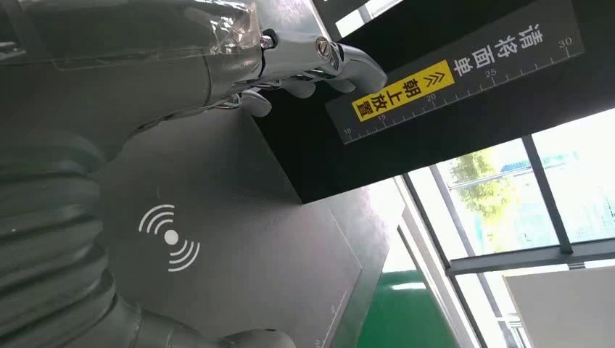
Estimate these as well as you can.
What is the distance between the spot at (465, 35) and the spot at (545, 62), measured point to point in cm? 5.8 cm
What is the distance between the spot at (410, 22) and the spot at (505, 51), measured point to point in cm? 7.3 cm
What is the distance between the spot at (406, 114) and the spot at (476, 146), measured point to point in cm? 6.5 cm
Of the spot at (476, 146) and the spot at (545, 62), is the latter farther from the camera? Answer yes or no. no
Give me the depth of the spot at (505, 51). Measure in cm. 23.0 cm
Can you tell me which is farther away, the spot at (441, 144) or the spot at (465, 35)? the spot at (441, 144)
